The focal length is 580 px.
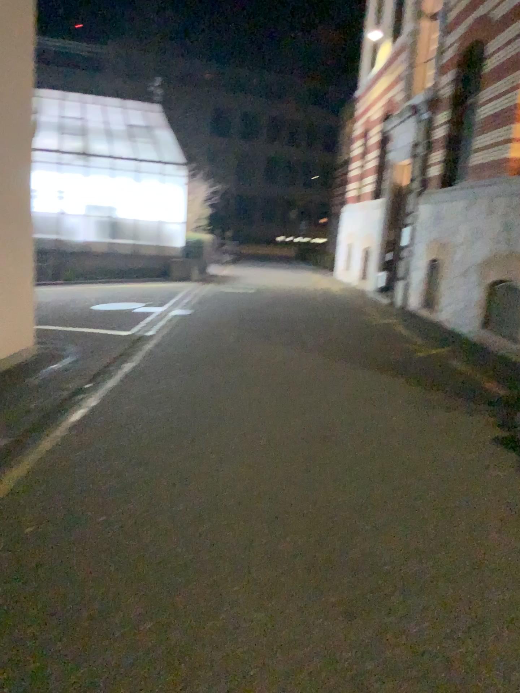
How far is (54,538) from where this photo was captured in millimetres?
2766

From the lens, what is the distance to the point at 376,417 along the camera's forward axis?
488 centimetres

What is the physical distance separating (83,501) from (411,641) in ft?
6.04

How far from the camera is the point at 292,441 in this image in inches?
167

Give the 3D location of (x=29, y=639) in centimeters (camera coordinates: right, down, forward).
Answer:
(-83, 109, 209)

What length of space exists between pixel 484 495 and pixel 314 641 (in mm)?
1793

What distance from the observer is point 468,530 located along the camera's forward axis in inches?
120

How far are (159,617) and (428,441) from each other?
2741 mm

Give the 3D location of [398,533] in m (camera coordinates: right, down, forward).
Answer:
(0.72, 1.01, 2.97)

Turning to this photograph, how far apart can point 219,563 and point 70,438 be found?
1862mm

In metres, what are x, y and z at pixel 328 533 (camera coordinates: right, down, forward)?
(0.35, 0.99, 2.93)

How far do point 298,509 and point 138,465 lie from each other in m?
1.10

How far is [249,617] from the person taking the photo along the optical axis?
7.41ft

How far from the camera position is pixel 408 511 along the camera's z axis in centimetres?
322

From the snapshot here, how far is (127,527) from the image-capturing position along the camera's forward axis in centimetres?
288

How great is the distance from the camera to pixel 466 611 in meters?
2.37

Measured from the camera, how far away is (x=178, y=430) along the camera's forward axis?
435cm
